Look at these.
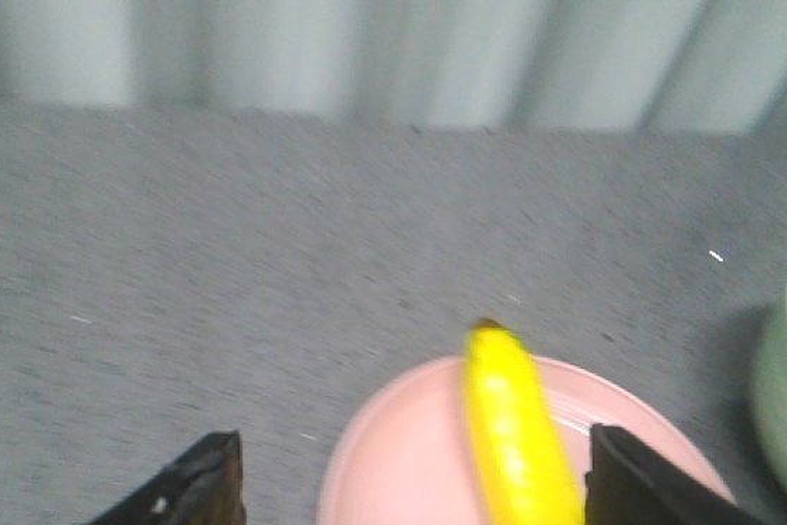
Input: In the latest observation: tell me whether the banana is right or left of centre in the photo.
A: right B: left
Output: A: right
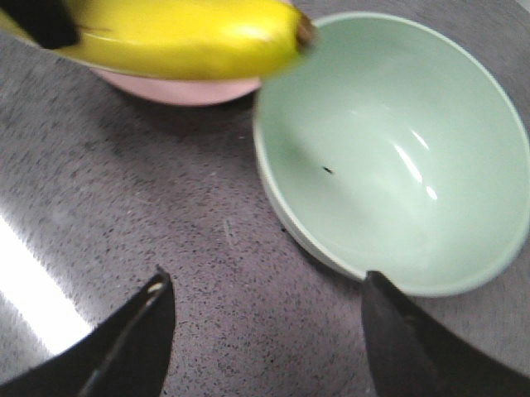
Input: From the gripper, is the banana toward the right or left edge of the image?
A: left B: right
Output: A: left
